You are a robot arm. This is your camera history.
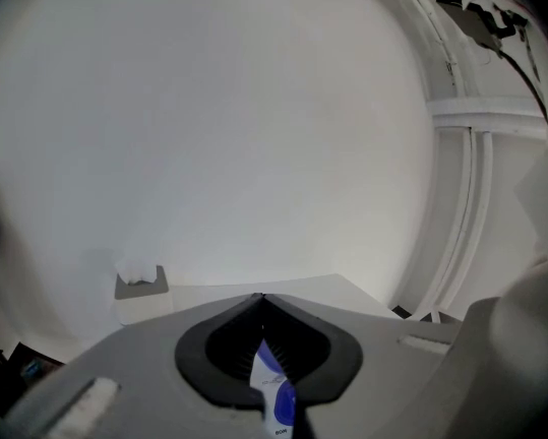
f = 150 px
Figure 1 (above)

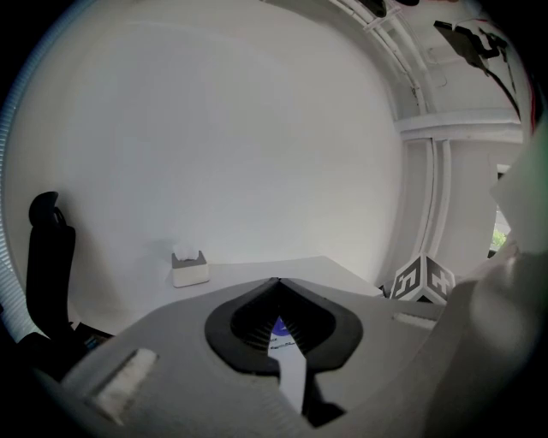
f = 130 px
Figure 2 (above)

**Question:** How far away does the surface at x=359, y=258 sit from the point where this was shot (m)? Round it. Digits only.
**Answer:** 0.91

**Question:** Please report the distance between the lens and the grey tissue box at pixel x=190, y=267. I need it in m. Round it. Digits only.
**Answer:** 0.35

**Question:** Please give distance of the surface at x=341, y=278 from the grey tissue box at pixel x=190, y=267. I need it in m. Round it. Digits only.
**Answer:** 0.60

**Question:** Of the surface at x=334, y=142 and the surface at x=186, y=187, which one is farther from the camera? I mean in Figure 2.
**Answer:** surface at x=334, y=142

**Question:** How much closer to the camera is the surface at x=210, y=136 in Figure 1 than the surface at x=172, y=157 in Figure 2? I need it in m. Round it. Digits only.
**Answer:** 0.05

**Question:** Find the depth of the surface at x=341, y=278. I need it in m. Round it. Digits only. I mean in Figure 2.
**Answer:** 0.51

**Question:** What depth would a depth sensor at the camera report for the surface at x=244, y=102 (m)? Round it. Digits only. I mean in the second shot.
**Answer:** 0.41

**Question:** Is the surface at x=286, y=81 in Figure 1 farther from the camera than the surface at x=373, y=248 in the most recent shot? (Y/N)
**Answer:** N

